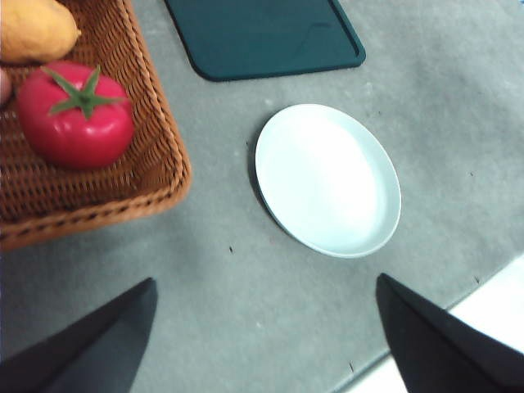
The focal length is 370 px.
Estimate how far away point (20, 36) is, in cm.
29.3
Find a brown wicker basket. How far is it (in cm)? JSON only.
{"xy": [47, 201], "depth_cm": 30.1}
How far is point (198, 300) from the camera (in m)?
0.325
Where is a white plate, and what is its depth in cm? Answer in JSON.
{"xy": [328, 180], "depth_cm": 43.1}
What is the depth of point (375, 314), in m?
0.390
